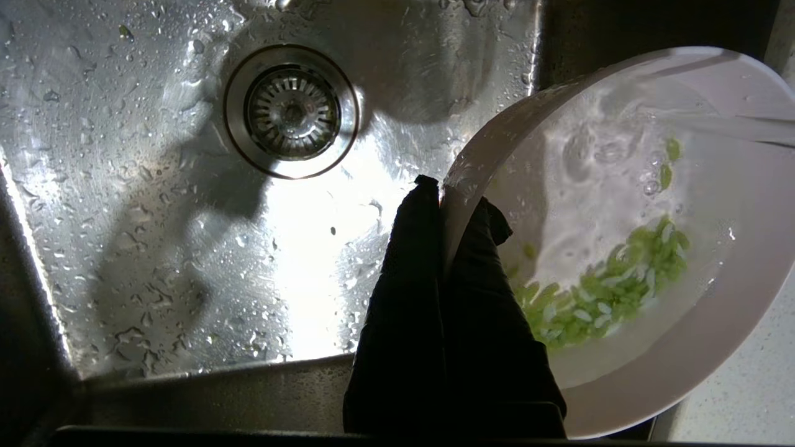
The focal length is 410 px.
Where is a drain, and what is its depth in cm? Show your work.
Pixel: (290, 107)
Edges: (228, 84), (353, 139)
Apparent span = sqrt((353 - 228)^2 + (139 - 84)^2) = 137 px
Actual span: about 11.5 cm
Distance = focal length * actual span / apparent span = 410 * 11.5 / 137 = 34.4 cm
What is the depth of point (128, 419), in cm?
39.9
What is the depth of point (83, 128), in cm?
33.0
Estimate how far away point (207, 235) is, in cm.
38.5
